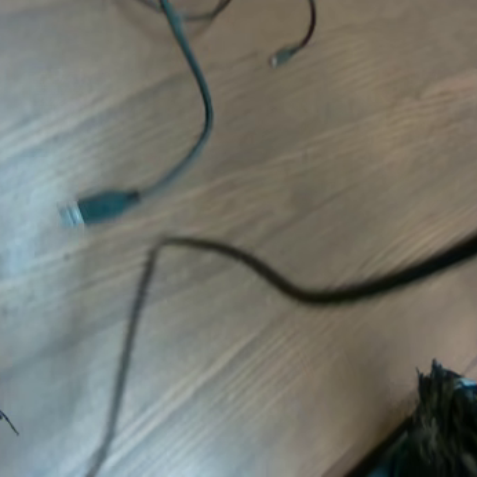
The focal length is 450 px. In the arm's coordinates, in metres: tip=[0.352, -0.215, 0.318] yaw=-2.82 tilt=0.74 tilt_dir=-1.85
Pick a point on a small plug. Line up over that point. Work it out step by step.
Small plug: at (102, 207)
Where the gripper would land: (36, 313)
Gap right in the picture ~ 0.053 m
Gap up in the picture ~ 0.096 m
Picture right, in the arm's axes = (cos(yaw), sin(yaw)) = (cos(-2.82), sin(-2.82)) = (-0.949, -0.316)
Picture up, in the arm's axes = (-sin(yaw), cos(yaw)) = (0.316, -0.949)
Move = gap right * picture right + gap up * picture up = 0.053 * (-0.949, -0.316) + 0.096 * (0.316, -0.949) = (-0.020, -0.108) m
Goal = tip + move = (0.352, -0.215) + (-0.020, -0.108) = (0.332, -0.323) m
Distance to move = sqrt((-0.020)**2 + (-0.108)**2) = 0.110 m
Already lined up (within 0.02 m)? 0.110 >= 0.02, so no
